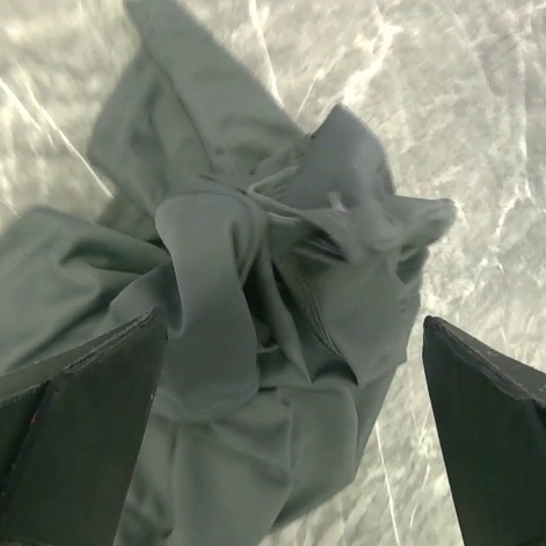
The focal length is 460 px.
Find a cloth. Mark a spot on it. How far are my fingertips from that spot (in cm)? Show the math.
Where the fingertips would meet: pixel (293, 324), depth ≈ 14.9 cm
Cloth: pixel (270, 238), depth ≈ 18.9 cm
Ahead = object depth - fingertip depth = 18.9 - 14.9 = 4.0 cm
Right of the fingertips ≈ -1.1 cm
Down from the fingertips ≈ -3.1 cm
Straight-line distance = √(ahead² + right² + down²) = √(4.0² + (-1.1)² + (-3.1)²) = 5.2 cm
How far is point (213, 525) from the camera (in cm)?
25.2
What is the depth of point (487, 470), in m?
0.10
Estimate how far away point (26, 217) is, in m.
0.25
